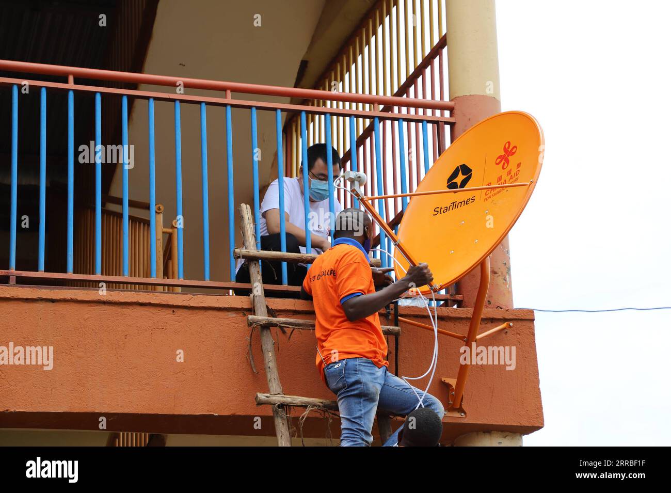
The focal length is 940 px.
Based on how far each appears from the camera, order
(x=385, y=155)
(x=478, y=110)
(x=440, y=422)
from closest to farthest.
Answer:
1. (x=440, y=422)
2. (x=478, y=110)
3. (x=385, y=155)

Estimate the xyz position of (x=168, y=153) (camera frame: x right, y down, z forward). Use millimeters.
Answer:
(-1800, -998, 10117)

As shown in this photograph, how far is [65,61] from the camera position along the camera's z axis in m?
12.0

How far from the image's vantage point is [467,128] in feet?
20.7

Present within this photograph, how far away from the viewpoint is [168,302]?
18.0 ft

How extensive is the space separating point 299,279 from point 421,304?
82 cm

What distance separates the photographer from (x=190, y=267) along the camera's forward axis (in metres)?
11.0

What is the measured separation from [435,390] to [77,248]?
6473mm

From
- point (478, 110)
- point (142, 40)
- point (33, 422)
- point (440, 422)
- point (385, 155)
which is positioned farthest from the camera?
point (142, 40)

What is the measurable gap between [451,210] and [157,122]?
5069mm

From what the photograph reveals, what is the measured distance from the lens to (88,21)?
11.0 metres

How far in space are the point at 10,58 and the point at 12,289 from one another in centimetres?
720

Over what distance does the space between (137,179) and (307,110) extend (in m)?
4.79

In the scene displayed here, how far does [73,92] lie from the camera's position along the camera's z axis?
5.74 metres

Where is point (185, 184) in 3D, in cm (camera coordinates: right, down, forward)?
(-167, -69, 1045)

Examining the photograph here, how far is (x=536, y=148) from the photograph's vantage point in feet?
16.5

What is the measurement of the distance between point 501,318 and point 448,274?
87 cm

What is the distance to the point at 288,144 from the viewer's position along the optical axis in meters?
11.0

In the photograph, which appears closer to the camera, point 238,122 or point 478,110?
point 478,110

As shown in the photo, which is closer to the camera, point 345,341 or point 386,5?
point 345,341

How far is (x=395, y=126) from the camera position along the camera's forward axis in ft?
24.8

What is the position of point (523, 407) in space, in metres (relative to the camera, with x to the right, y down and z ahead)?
(1.17, 1.00, 5.84)

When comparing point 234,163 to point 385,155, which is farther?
point 234,163
